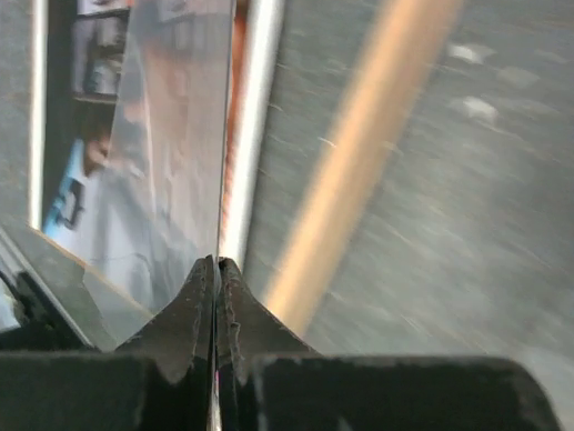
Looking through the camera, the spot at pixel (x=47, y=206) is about 0.471 m away.
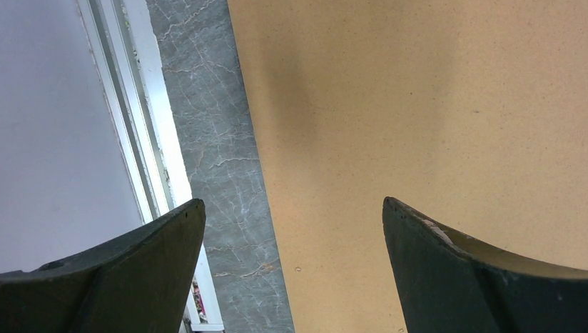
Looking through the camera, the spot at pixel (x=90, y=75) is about 0.266 m away.
